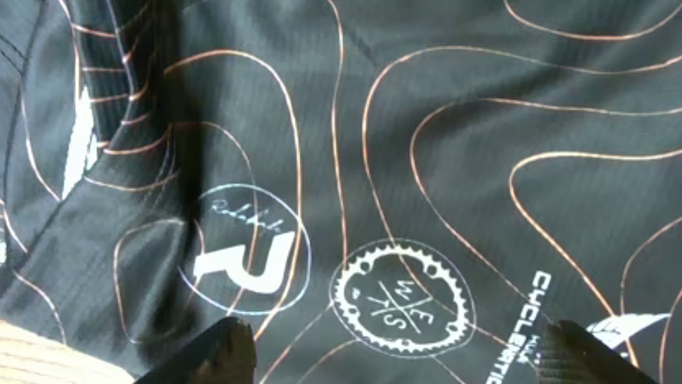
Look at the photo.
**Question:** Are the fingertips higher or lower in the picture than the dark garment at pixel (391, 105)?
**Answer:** lower

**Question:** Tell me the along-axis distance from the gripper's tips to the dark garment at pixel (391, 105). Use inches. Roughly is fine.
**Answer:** 3

